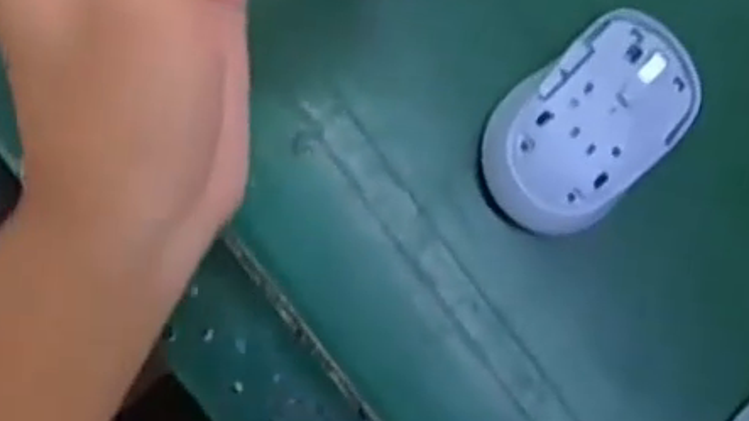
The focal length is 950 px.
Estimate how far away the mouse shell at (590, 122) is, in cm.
39.6
